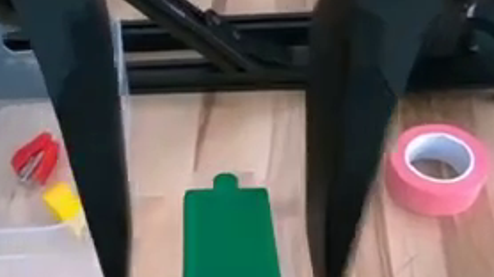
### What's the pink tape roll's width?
2.3 inches

